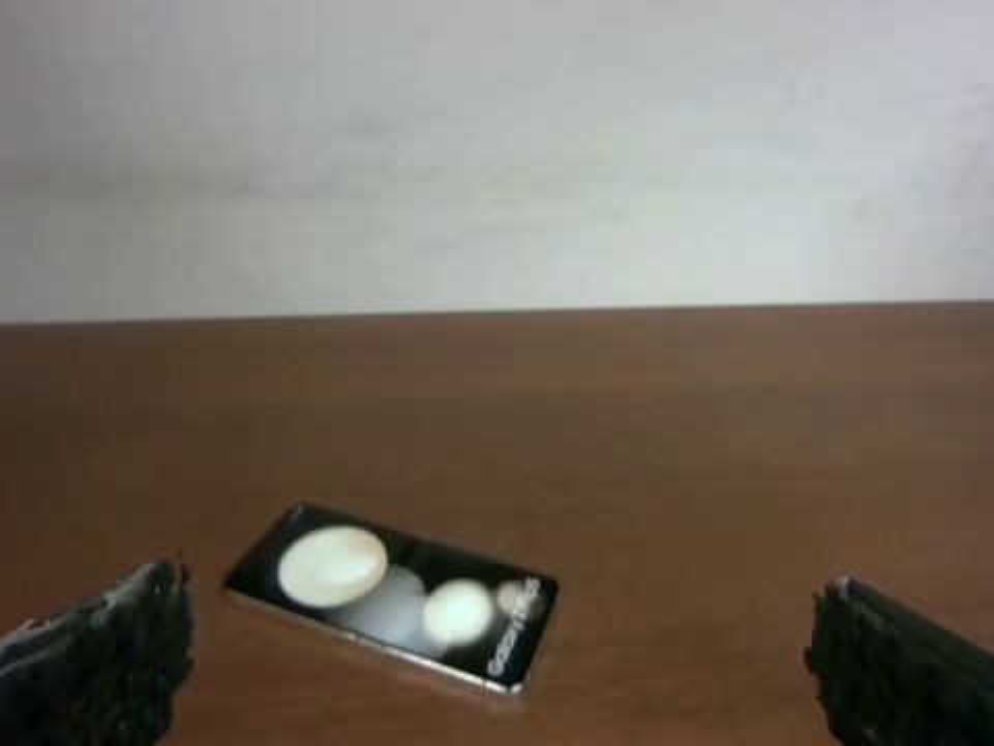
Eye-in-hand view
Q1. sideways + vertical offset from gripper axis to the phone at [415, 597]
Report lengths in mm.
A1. left 50, down 178

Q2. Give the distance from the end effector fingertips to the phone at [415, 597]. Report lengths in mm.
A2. 261

